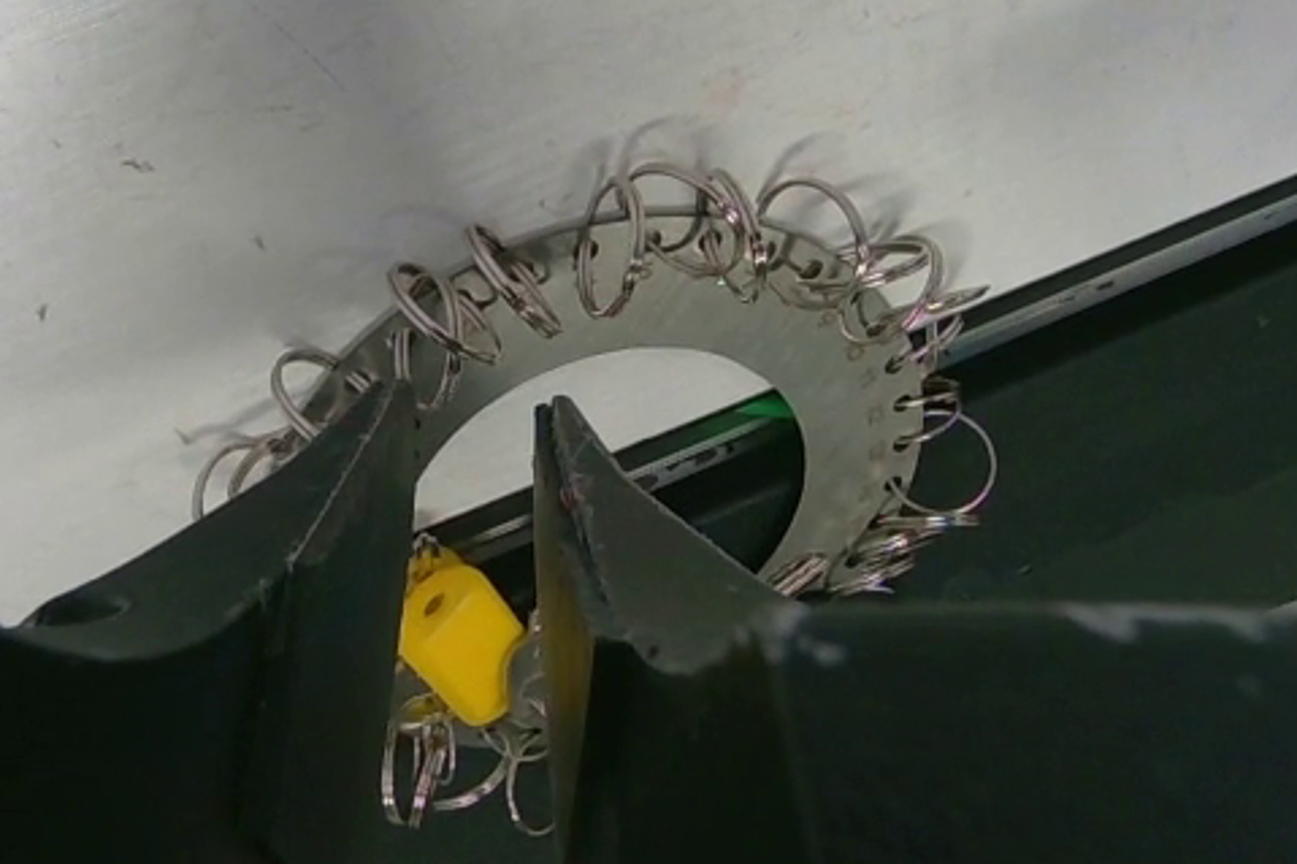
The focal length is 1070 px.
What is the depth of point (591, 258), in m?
0.179
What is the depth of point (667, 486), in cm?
22.0
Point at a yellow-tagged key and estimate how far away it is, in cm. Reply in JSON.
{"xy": [461, 635], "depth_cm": 21.2}
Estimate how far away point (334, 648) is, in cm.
8.7
